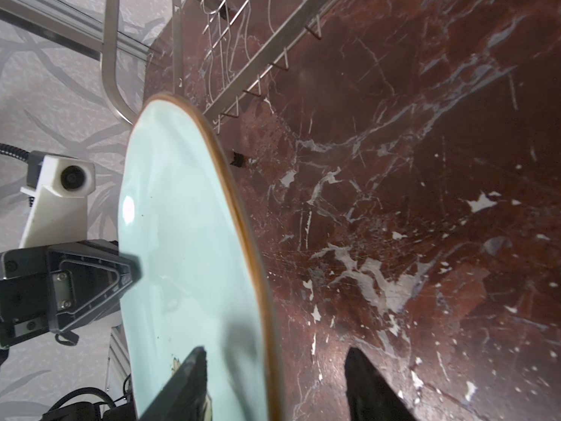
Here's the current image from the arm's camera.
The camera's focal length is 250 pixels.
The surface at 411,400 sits 166 mm from the camera.
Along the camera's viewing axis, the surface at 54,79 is 596 mm out.
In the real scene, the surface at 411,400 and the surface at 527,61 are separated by 199 mm, point to point.
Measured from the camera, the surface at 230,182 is 73 mm away.
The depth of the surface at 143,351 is 187 mm.
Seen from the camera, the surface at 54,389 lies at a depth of 600 mm.
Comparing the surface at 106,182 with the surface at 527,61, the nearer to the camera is the surface at 527,61.
